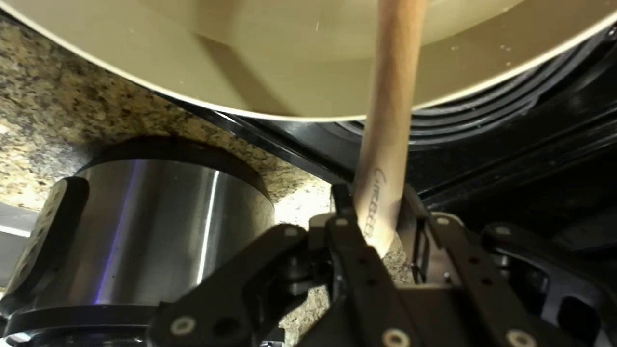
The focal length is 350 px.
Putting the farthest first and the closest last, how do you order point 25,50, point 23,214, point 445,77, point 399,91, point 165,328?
point 23,214 > point 25,50 > point 445,77 > point 399,91 > point 165,328

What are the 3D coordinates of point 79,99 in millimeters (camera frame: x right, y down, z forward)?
(-214, -69, 328)

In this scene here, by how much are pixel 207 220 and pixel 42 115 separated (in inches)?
7.62

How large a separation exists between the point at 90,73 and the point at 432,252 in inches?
12.41

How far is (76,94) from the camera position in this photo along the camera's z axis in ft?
1.056

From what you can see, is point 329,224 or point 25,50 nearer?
point 329,224

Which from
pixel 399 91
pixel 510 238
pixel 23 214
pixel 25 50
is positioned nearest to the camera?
pixel 510 238

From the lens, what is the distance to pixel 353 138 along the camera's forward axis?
29.6 cm

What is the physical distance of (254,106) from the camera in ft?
0.629

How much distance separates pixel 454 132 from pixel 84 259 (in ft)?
1.027

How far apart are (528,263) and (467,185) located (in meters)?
0.260

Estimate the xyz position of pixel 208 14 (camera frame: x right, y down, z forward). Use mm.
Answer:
(-53, -84, 184)

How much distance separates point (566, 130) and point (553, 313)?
25.6 cm

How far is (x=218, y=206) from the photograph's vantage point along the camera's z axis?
340 mm

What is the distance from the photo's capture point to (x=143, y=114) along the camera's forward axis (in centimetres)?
34.6

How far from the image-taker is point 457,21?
0.601 ft

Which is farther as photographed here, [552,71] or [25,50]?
[25,50]

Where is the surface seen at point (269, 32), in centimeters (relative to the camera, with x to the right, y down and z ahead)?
(-2.3, -7.9, 19.5)

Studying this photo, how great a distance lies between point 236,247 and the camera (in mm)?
338

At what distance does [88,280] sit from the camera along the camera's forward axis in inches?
10.82

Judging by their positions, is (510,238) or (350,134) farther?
(350,134)

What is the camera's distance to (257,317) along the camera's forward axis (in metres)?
0.098

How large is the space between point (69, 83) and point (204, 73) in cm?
20.1
